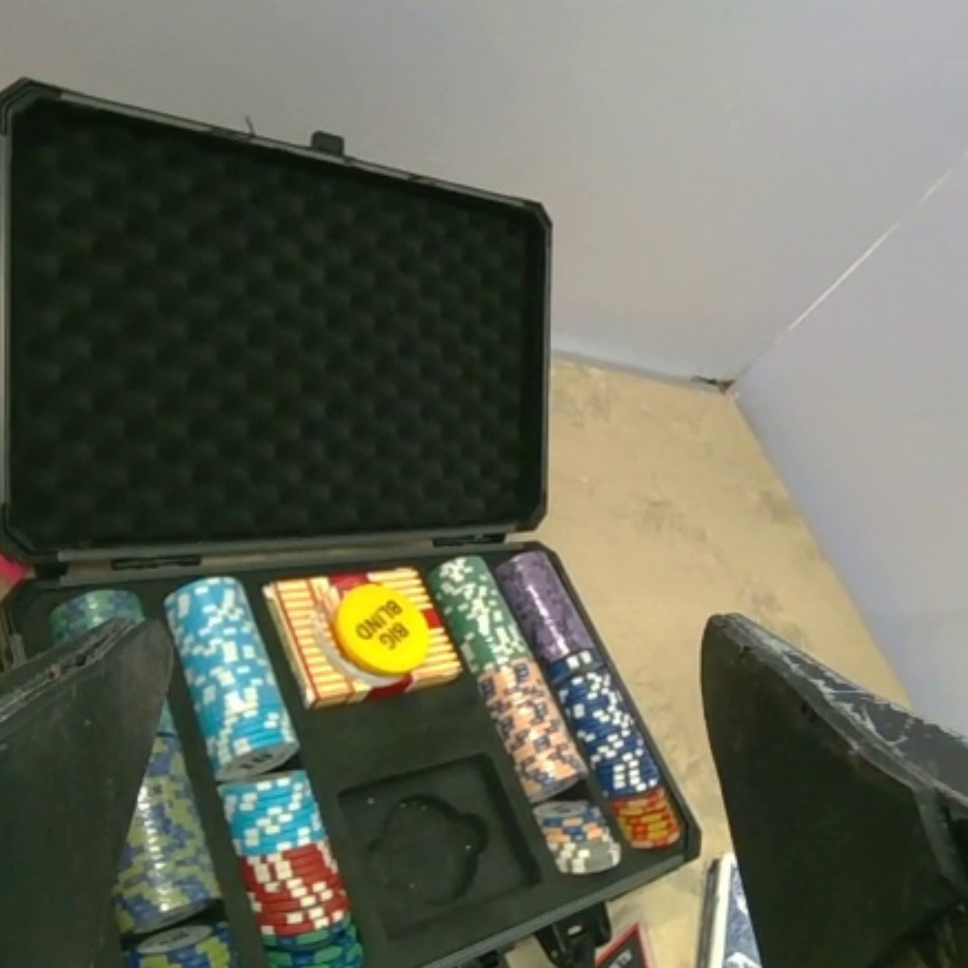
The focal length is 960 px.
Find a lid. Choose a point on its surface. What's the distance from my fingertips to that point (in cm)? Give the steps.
Where the fingertips would meet: at (428, 639), depth ~ 14.8 cm
Lid: at (265, 303), depth ~ 50.2 cm
Ahead = object depth - fingertip depth = 50.2 - 14.8 = 35.4 cm
Right of the fingertips ~ -10.4 cm
Down from the fingertips ~ -11.7 cm
Distance = sqrt(ahead**2 + right**2 + down**2) = sqrt(35.4**2 + (-10.4)**2 + (-11.7)**2) = 38.7 cm
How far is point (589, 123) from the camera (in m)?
0.710
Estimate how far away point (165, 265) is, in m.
0.462
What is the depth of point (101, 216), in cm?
43.8
